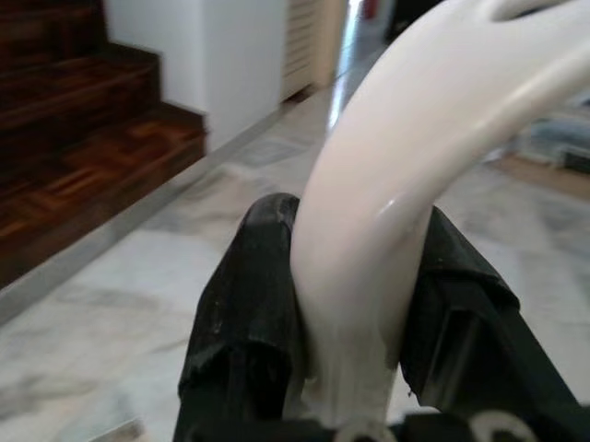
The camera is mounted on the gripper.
Operator: please estimate depth for the spot at 66,391
Use centimetres. Tell me briefly.
Robot: Somewhere near 80.0 centimeters.
Operator: Depth of the spot at 118,354 from the viewer? Use centimetres. Answer in a sentence.
Robot: It's 85.5 centimeters away.
Operator: Estimate depth: the spot at 329,366. Use centimetres. Answer in a sentence.
Robot: That's 6.8 centimeters.
Operator: If I'm looking through this camera, how far away is the spot at 331,389? Use centimetres. Tell me briefly.
Robot: Roughly 7.1 centimeters from the viewpoint.
Operator: What's the distance between the spot at 13,224 and the spot at 118,354? Use centimetres. Tell me briefly.
Robot: 38.9 centimeters
Operator: The spot at 105,354 or the spot at 513,67: which one is farther away from the camera? Answer in a sentence.
Robot: The farther one is the spot at 105,354.
